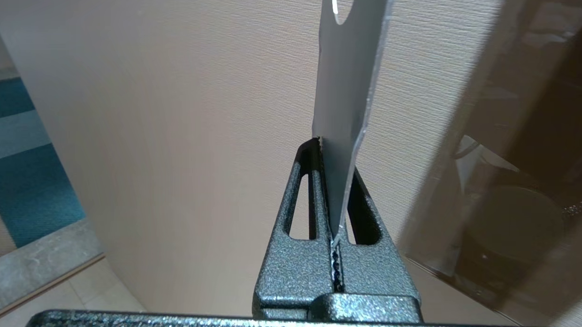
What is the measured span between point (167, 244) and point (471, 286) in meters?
0.459

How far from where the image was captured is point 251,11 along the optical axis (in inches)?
7.13

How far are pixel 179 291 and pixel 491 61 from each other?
618 millimetres

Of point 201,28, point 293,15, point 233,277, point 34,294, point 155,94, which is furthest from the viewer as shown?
point 34,294

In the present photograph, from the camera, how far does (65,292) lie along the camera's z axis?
3.282 ft

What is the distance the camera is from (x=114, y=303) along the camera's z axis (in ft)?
3.237

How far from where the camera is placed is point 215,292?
1.459 feet

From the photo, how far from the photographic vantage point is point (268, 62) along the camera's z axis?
0.624 feet

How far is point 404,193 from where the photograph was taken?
161 mm

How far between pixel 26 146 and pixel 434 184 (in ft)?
6.767

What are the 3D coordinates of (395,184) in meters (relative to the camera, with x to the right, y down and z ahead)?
(0.056, 0.011, 0.163)

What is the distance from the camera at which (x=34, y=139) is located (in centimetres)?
164.1

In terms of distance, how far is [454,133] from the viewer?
5.11 inches

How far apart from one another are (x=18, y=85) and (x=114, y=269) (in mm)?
1858

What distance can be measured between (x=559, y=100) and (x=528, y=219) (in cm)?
5.0

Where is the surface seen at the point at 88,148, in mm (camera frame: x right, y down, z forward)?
(-380, -29, 564)

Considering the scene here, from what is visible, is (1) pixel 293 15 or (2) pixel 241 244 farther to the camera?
(2) pixel 241 244

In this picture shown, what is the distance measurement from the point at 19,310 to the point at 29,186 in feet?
2.131

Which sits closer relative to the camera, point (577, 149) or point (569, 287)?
point (577, 149)

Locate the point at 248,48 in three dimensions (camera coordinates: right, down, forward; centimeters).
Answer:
(-2.7, -7.4, 19.5)

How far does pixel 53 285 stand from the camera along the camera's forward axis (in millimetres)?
1015

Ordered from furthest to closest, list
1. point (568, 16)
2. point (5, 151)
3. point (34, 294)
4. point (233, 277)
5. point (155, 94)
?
point (5, 151) > point (34, 294) > point (233, 277) > point (155, 94) > point (568, 16)

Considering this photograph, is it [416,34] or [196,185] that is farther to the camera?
[196,185]
